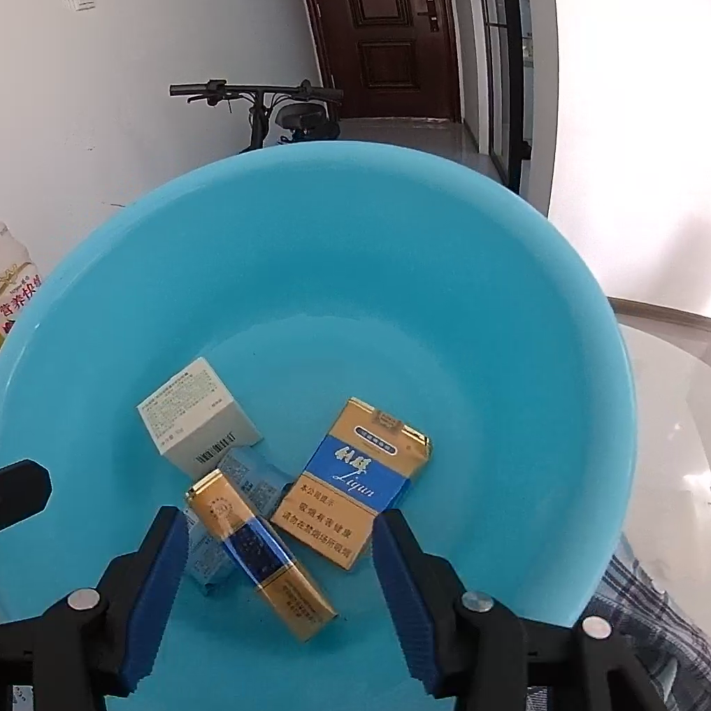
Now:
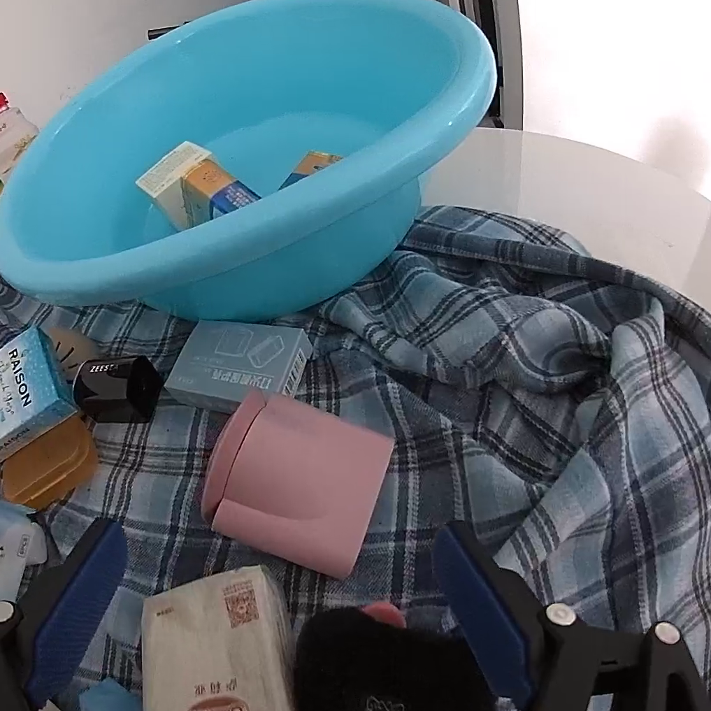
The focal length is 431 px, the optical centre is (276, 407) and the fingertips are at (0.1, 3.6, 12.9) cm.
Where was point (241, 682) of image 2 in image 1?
out of view
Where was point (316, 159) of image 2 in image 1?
[358, 413]
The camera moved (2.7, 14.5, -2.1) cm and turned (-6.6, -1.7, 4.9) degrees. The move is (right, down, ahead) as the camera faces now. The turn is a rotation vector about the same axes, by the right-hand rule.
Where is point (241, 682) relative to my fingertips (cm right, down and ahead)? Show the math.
In image 1: out of view, so can't triangulate
Depth by eye ≈ 12.1 cm
Right of the camera ≈ -1.2 cm
Down from the camera ≈ 9.1 cm
Offset = (right, down, depth) - fingertips = (-1.2, 9.1, 12.1) - (0.1, 3.6, 12.9) = (-1.3, 5.5, -0.8) cm
Between the fingers? no
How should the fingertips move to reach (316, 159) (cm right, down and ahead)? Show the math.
In image 1: (358, 413)
Lens distortion: too large to triangulate
Depth by eye ≈ 26.4 cm
Right of the camera ≈ 2.8 cm
Down from the camera ≈ -17.3 cm
Offset = (right, down, depth) - fingertips = (2.8, -17.3, 26.4) - (0.1, 3.6, 12.9) = (2.7, -20.9, 13.5) cm
Between the fingers? no
